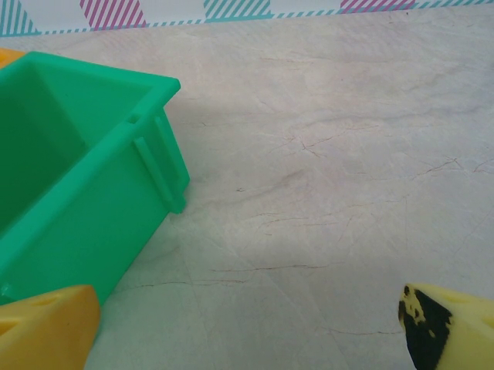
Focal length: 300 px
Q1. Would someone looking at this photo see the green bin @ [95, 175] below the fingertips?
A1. no

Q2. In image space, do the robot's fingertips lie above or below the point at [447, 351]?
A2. above

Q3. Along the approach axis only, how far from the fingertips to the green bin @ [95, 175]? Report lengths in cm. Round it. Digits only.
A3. 5

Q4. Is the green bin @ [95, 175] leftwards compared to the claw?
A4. yes

